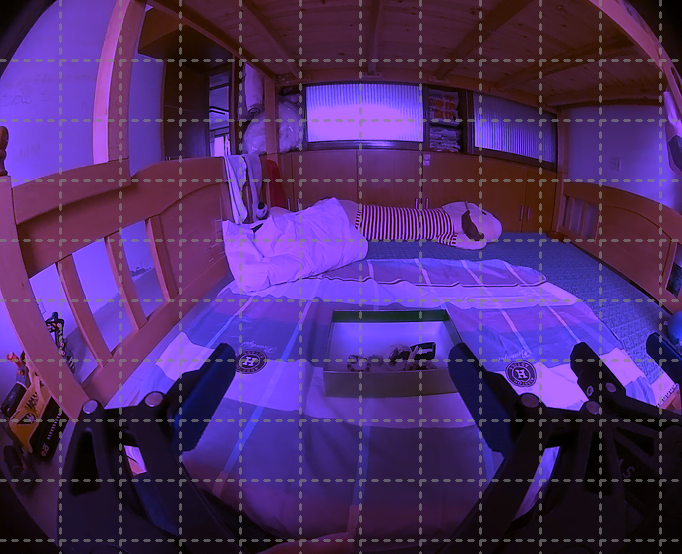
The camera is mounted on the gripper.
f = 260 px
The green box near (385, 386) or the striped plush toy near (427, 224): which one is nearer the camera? green box
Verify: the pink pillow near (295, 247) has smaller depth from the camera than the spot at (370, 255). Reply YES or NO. YES
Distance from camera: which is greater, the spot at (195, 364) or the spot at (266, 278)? spot at (266, 278)
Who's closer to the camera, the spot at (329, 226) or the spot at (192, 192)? spot at (192, 192)
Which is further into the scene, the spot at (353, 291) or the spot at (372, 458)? spot at (353, 291)
